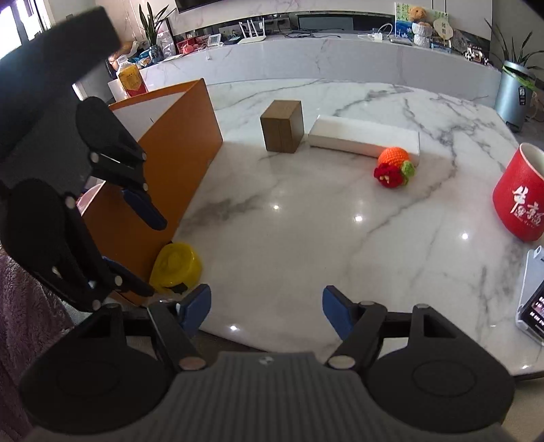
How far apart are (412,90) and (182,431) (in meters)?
0.641

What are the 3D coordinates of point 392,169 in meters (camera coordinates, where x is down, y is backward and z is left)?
(-0.067, -0.257, -0.140)

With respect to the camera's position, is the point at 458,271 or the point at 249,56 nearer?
the point at 458,271

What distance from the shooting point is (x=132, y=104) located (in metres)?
0.362

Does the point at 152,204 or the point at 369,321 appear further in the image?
the point at 152,204

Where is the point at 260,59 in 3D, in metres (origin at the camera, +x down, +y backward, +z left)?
(-1.197, -1.517, 0.052)

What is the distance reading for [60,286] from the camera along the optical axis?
0.097 metres

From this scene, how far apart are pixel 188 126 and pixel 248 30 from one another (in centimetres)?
182.1

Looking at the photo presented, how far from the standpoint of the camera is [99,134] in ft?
0.435

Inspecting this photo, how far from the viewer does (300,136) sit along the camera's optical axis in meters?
0.354

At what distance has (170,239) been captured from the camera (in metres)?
0.284

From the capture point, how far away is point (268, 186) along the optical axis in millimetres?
315

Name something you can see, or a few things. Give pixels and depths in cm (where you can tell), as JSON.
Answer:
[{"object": "red cup", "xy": [520, 201]}, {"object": "brown box", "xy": [282, 126], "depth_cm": 31.7}, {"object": "crocheted orange-and-red toy", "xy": [396, 167], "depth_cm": 25.6}, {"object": "long white box", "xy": [364, 138], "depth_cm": 30.2}, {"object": "tape measure", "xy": [175, 269], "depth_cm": 23.3}, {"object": "stand", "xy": [532, 299]}]

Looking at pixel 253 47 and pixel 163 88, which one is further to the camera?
pixel 253 47

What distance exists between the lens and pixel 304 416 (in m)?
0.039

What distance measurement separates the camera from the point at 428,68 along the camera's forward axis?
45.28 inches

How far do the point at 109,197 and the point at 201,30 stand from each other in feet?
7.284

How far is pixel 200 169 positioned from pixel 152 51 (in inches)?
87.15
